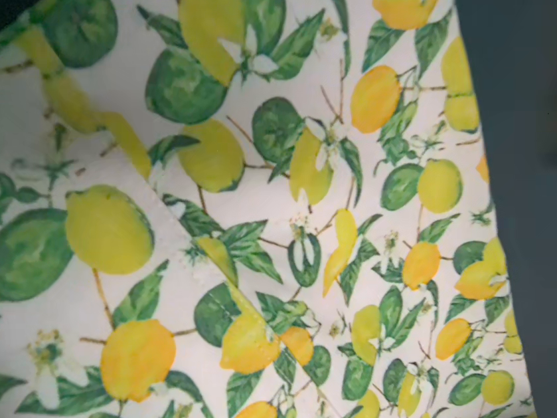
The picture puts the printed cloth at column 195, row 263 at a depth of 13.1 cm.
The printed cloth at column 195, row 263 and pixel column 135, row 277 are 1.8 cm apart.
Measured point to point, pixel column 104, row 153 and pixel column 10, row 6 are 3.5 cm apart.
